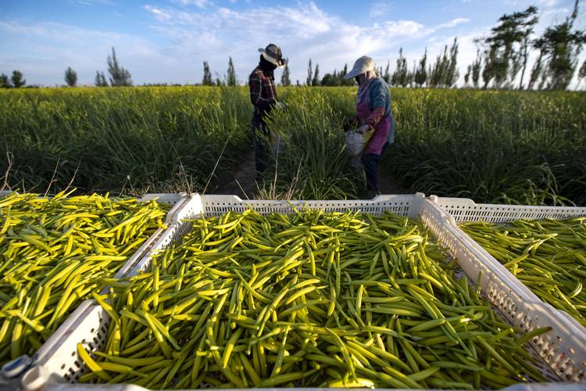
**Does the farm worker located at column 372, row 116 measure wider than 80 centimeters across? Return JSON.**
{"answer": false}

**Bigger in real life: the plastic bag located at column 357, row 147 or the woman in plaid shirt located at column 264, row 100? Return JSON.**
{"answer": "woman in plaid shirt"}

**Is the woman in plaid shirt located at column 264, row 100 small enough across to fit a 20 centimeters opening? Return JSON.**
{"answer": false}

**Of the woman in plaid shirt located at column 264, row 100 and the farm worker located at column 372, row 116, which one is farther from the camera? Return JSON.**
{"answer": "woman in plaid shirt"}

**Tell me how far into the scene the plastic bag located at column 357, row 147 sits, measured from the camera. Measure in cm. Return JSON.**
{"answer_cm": 341}

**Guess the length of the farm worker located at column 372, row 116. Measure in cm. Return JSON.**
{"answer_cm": 145}

